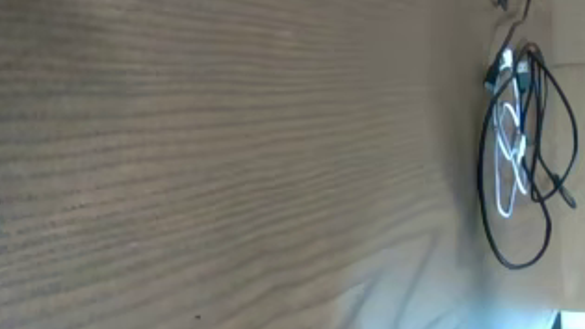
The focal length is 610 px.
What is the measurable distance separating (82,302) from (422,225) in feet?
0.880

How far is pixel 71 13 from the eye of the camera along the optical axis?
16.5 cm

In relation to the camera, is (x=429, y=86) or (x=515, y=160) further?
(x=515, y=160)

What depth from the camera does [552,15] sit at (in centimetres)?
90.5

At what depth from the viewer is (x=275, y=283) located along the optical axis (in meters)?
0.245

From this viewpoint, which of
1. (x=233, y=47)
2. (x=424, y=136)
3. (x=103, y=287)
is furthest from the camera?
(x=424, y=136)

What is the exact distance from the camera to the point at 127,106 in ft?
0.592

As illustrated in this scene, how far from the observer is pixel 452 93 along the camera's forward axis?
45.6cm

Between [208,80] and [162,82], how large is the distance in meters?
0.023

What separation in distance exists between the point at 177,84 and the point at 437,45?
0.902 feet

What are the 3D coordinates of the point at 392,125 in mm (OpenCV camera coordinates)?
(59, -23, 352)

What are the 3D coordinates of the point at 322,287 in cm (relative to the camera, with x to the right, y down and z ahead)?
(1.4, 5.7, 27.8)

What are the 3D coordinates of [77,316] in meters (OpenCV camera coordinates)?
(-0.057, 0.040, 0.164)

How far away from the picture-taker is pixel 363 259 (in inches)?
12.45

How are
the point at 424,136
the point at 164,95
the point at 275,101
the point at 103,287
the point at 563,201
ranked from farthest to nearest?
the point at 563,201
the point at 424,136
the point at 275,101
the point at 164,95
the point at 103,287

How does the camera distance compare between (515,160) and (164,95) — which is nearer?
(164,95)

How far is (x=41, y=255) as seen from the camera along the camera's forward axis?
15.6cm

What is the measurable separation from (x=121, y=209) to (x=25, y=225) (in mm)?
30

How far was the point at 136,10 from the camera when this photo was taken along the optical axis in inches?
7.24

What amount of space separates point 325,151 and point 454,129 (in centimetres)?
20.9

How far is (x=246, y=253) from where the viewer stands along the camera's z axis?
0.747 ft

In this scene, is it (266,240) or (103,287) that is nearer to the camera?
(103,287)

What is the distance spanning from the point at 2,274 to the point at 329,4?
195 mm
